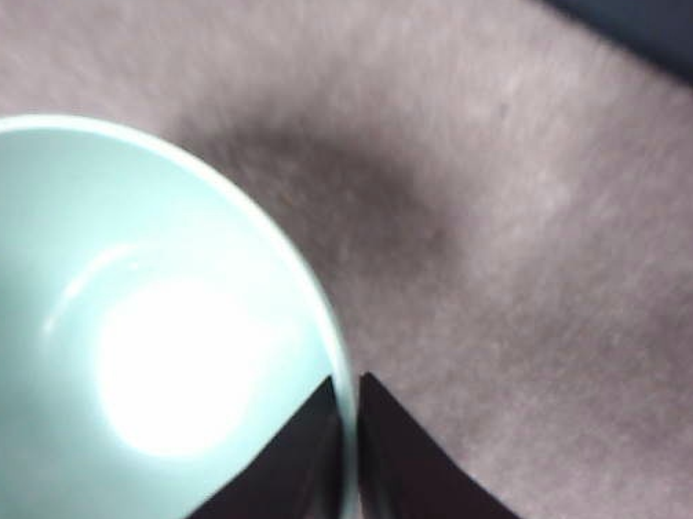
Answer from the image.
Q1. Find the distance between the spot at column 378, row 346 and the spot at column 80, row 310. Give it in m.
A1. I'd say 0.078m.

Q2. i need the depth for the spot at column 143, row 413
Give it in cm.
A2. Its depth is about 16.3cm.

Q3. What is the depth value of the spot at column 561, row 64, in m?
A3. I'd estimate 0.155m.

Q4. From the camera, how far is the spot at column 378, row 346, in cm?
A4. It's 16.2cm away.

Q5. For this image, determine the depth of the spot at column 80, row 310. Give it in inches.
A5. Estimated at 6.4in.

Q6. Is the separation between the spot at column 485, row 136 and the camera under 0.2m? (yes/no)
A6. yes

